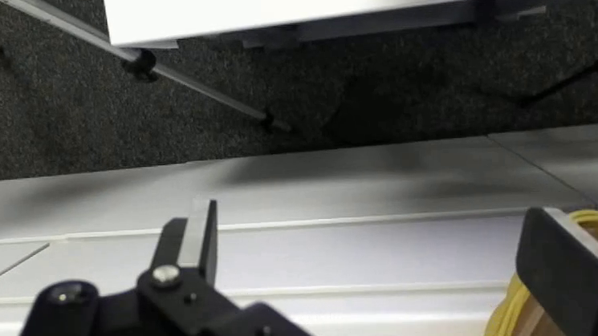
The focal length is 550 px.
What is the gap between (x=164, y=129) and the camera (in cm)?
131.1

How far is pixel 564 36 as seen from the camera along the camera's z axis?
3.897 feet

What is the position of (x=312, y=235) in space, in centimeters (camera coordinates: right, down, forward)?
(1.3, 7.0, 57.4)

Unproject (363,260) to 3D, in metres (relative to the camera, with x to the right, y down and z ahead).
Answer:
(0.055, 0.081, 0.487)

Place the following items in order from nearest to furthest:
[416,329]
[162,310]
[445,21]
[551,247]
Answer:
1. [162,310]
2. [551,247]
3. [416,329]
4. [445,21]

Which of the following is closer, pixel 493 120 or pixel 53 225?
pixel 53 225

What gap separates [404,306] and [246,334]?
310 mm

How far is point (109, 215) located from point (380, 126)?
0.688m

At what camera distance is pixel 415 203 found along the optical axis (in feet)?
2.165

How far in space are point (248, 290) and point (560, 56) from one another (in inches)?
39.53

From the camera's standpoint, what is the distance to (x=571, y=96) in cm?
120.6

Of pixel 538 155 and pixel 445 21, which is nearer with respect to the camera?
pixel 538 155

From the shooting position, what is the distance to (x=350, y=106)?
1252 mm

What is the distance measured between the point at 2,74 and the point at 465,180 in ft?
3.799

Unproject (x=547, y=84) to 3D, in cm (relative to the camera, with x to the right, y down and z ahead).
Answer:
(51.2, -17.3, 120.7)

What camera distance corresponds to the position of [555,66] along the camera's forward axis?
1.199 m

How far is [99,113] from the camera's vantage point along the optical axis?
52.02 inches

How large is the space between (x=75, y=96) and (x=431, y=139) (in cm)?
85.6

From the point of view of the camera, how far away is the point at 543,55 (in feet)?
3.929

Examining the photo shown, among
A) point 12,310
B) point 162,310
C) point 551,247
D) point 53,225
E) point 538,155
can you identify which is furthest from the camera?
point 538,155

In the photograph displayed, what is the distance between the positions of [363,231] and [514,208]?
16.5cm

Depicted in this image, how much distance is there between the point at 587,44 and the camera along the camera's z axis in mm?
1187

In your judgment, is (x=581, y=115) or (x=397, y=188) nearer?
(x=397, y=188)
